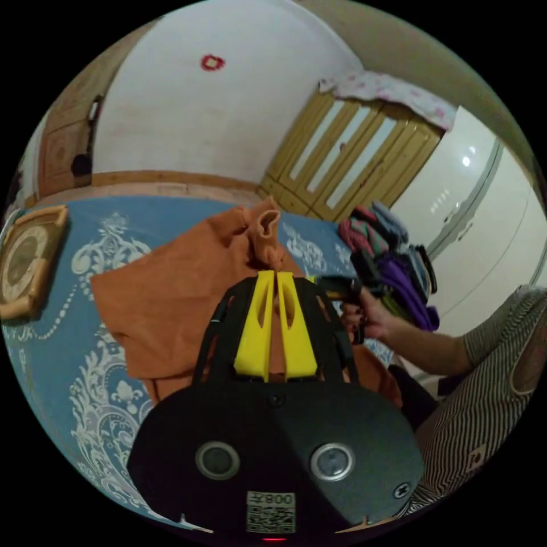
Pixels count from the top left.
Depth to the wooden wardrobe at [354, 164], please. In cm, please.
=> approx. 195.9 cm
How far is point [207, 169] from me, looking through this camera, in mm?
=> approx. 2383 mm
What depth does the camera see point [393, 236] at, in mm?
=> approx. 1278 mm
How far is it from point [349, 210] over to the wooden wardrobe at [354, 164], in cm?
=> approx. 78.6 cm
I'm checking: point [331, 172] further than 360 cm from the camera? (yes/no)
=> no
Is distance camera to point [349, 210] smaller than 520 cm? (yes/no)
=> yes
